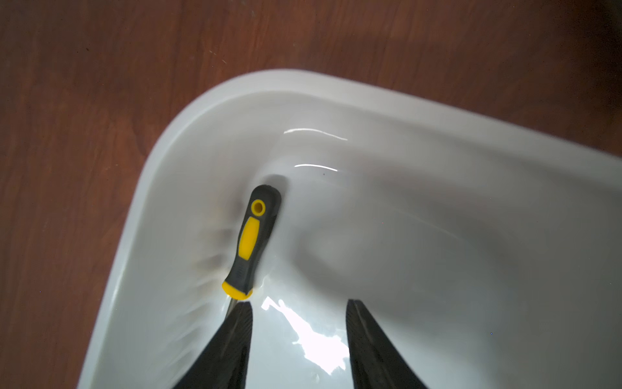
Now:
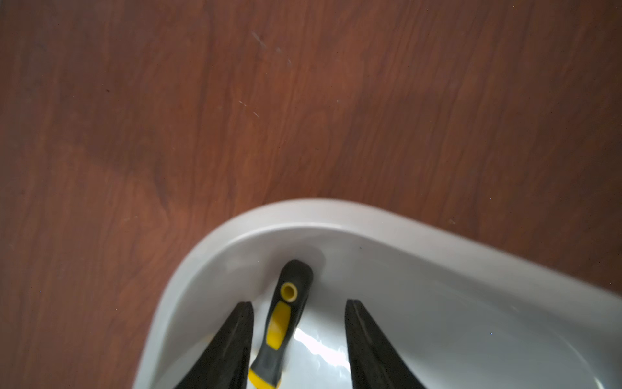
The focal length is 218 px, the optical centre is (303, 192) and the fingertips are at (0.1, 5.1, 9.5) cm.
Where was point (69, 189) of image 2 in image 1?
[51, 145]
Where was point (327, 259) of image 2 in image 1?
[293, 184]
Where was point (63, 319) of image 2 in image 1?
[47, 269]
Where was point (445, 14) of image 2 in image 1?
out of view
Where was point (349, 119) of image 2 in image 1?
[303, 60]
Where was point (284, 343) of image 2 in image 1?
[253, 254]
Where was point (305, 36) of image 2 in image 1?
out of view
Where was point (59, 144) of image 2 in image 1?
[40, 102]
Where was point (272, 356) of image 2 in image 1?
[244, 266]
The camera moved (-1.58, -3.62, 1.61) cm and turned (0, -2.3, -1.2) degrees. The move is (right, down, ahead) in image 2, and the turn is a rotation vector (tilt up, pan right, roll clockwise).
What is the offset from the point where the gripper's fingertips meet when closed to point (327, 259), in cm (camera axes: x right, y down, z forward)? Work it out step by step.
Match in image 1: (293, 184)
Lens distortion: small
With the camera's turn undone = (293, 184) rotated by (0, 2.3, 1.2) degrees = (302, 184)
Disparity in y = 184 - 259 = -75 px
Pixels from centre = 184 - 192 = -8 px
Depth = (focal length * move down - pixels from centre * move ahead) / disparity = (218 * (-3.62) - (-8) * 1.61) / (-75) = (-789.16 - (-12.88)) / (-75) = -776.28 / (-75) = 10.4 cm
Right of the camera ≈ 1.1 cm
Down from the camera ≈ 2.9 cm
Offset = (right, down, depth) - fingertips = (1.1, 2.9, 10.4) - (0.1, 5.1, 9.5) = (1.0, -2.2, 0.9) cm
Would the fingertips close on that exact spot? no
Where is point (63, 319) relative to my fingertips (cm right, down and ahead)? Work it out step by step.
Match in image 1: (47, 269)
Lens distortion: small
With the camera's turn undone = (47, 269) rotated by (0, 2.3, 1.2) degrees = (65, 261)
Disparity in y = 261 - 319 = -58 px
Pixels from centre = 261 - 192 = 69 px
Depth = (focal length * move down - pixels from centre * move ahead) / disparity = (218 * (-3.62) - 69 * 1.61) / (-58) = (-789.16 - 111.09) / (-58) = -900.25 / (-58) = 15.5 cm
Right of the camera ≈ -17.1 cm
Down from the camera ≈ 8.5 cm
Offset = (right, down, depth) - fingertips = (-17.1, 8.5, 15.5) - (0.1, 5.1, 9.5) = (-17.2, 3.4, 6.0) cm
Would the fingertips close on that exact spot? no
